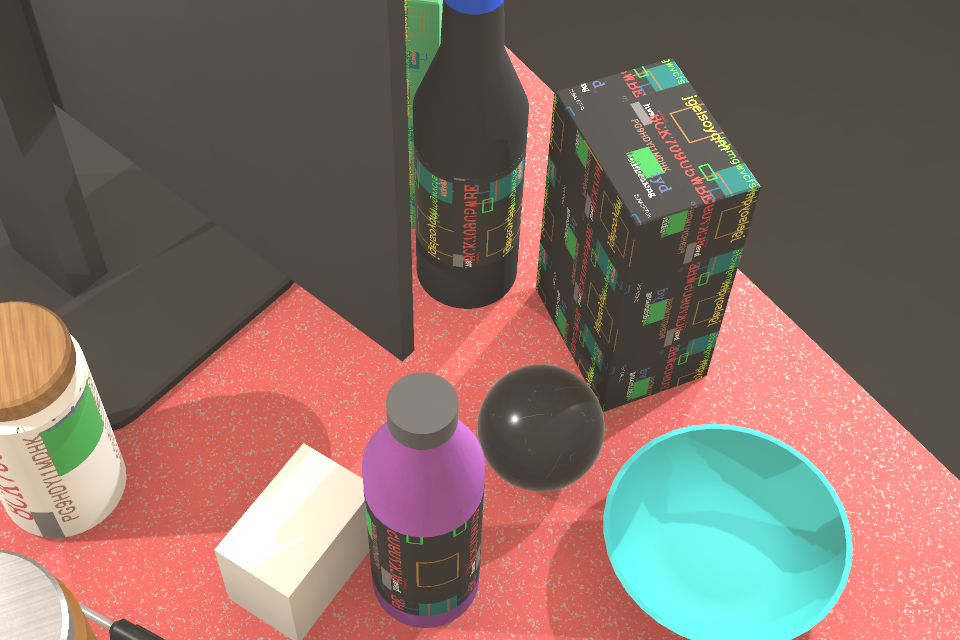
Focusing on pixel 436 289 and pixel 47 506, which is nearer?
pixel 47 506

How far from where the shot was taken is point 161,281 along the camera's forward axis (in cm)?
80.6

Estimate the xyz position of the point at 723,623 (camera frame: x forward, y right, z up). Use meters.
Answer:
(0.695, 0.122, -0.152)

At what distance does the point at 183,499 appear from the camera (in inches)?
28.98

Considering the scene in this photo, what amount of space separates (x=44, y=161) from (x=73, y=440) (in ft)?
0.50

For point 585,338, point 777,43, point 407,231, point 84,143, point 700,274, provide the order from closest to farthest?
point 407,231
point 700,274
point 585,338
point 84,143
point 777,43

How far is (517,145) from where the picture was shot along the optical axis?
71.5cm

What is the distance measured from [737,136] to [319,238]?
5.313 feet

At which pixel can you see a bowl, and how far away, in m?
(727, 535), 0.727 m

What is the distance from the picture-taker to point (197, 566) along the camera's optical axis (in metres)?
0.71

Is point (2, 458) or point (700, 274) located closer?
point (2, 458)

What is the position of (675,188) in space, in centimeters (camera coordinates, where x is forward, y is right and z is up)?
(65.1, 9.2, 6.2)

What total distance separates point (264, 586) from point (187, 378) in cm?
16.8

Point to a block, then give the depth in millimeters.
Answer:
[296,543], 662 millimeters

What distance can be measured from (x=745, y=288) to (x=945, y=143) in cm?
143.4

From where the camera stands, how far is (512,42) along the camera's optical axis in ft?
7.31

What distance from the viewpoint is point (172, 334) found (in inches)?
30.89

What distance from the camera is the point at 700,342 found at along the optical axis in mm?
753

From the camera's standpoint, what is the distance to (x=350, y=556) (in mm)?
698
